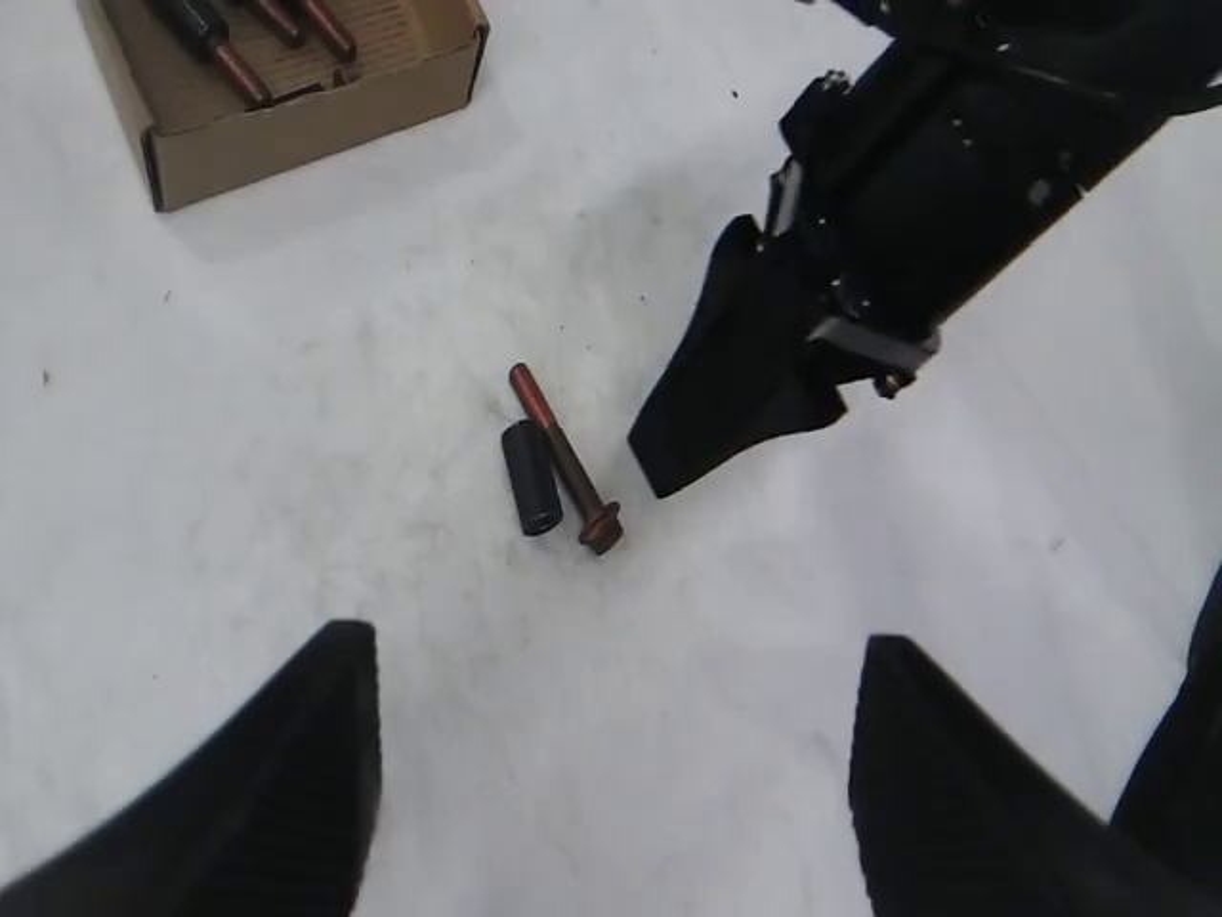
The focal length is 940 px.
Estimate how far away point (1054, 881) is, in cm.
8.5
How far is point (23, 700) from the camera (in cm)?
29.1
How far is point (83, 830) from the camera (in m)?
0.076
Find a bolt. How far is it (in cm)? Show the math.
Location: (562, 461)
Edges: (536, 380), (610, 548)
Apparent size = √((610 - 536)² + (548 - 380)²) = 184 px
Real size ≈ 7.3 cm
Distance = focal length × real size / apparent size = 940 × 7.3 / 184 = 37.3 cm
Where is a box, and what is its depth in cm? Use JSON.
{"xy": [285, 119], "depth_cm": 35.8}
